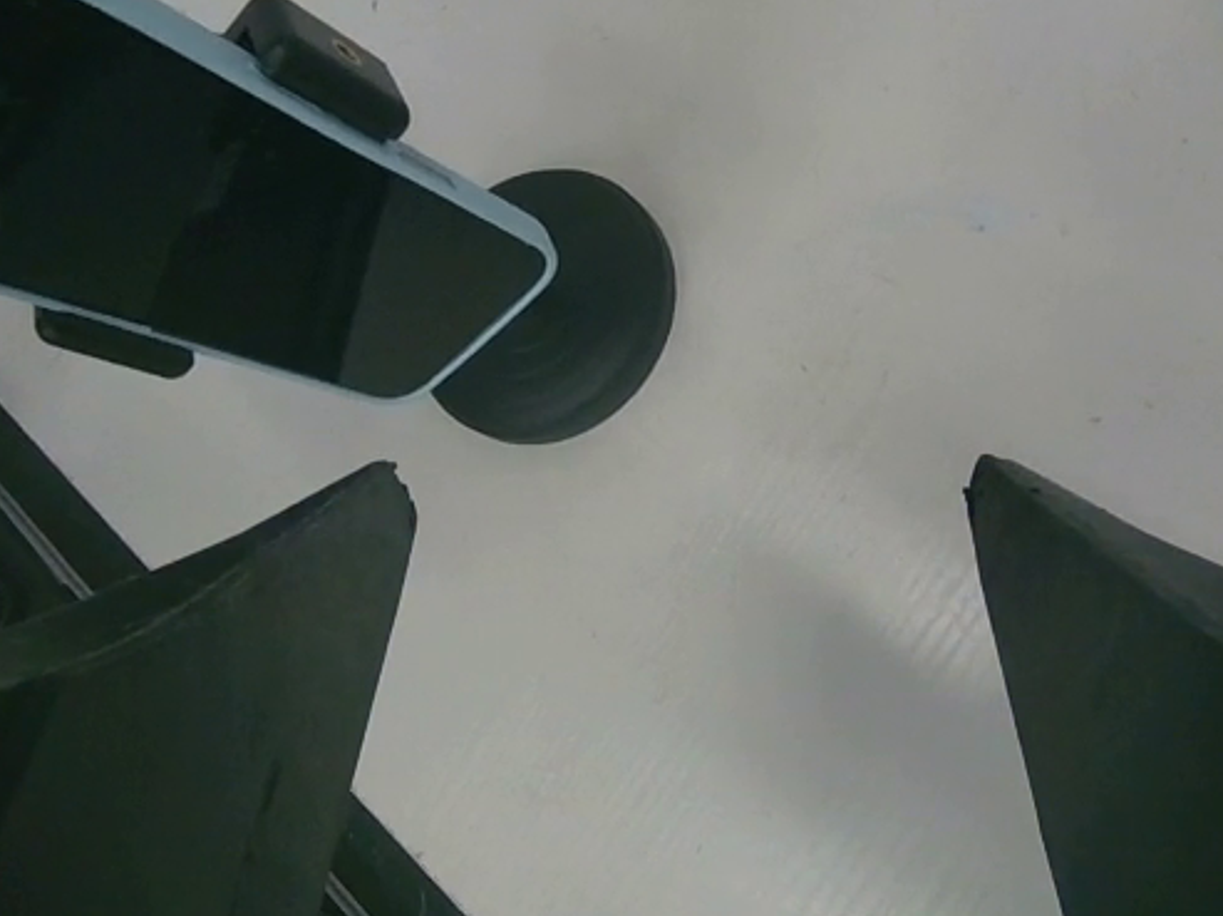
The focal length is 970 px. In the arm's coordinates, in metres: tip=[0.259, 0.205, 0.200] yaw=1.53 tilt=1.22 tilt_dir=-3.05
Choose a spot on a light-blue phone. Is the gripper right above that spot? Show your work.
Light-blue phone: pixel (177, 199)
Spot straight below the gripper: (886, 591)
Gap right in the image ≈ -0.116 m
Gap up in the image ≈ 0.068 m
Image right, in the arm's axes = (cos(yaw), sin(yaw)) = (cos(1.53), sin(1.53)) = (0.041, 0.999)
Image up, in the arm's axes = (-sin(yaw), cos(yaw)) = (-0.999, 0.041)
Move = gap right × image right + gap up × image up = -0.116 × (0.041, 0.999) + 0.068 × (-0.999, 0.041) = (-0.073, -0.113) m
Goal = tip + move = (0.259, 0.205) + (-0.073, -0.113) = (0.186, 0.092) m
Distance to move = √((-0.073)² + (-0.113)²) = 0.135 m
Lined up (within 0.02 m)? 0.135 ≥ 0.02, so no
